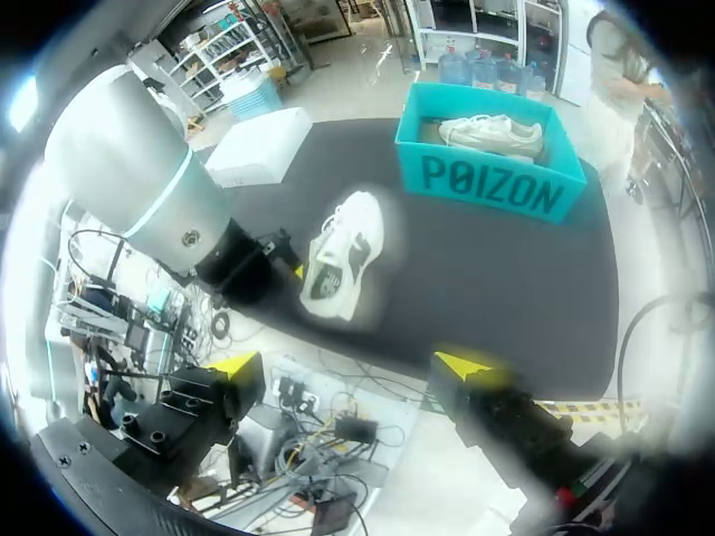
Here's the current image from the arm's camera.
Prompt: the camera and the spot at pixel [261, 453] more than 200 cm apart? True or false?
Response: false

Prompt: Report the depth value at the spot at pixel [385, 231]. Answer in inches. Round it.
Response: 20 in

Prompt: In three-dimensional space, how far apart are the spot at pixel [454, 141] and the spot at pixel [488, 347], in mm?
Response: 495 mm

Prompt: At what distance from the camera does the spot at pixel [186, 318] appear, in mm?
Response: 1644 mm

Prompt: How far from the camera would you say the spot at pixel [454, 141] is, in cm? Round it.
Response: 50 cm

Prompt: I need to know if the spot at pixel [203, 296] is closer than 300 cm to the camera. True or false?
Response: true

